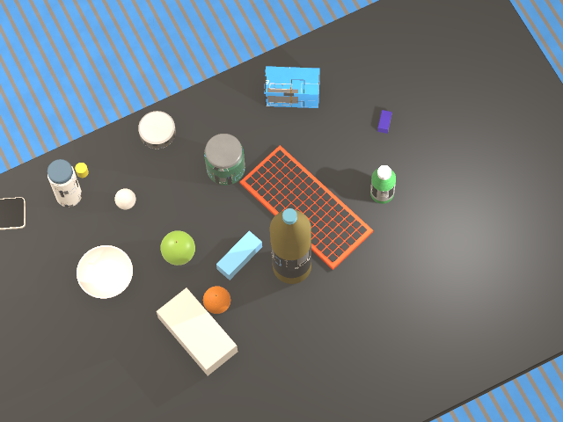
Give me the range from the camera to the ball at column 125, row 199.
366 centimeters

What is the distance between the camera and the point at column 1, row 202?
371 centimeters

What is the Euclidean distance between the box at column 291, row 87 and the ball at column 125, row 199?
46 centimeters

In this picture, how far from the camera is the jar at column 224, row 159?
363 centimeters

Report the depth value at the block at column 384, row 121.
374 centimeters

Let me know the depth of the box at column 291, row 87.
372 centimeters

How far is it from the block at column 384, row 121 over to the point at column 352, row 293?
42 centimeters

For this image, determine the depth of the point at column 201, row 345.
353 centimeters

